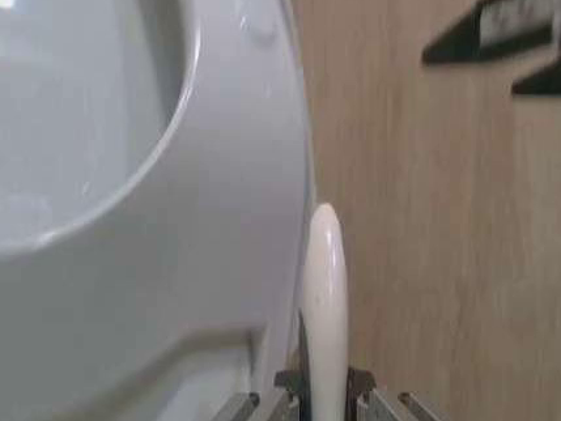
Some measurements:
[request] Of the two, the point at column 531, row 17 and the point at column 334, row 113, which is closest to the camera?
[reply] point at column 531, row 17
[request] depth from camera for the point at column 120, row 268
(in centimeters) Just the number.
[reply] 22.9
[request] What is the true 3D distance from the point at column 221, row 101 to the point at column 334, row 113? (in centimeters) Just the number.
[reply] 46.0
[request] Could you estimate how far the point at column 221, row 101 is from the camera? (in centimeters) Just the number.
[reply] 26.4
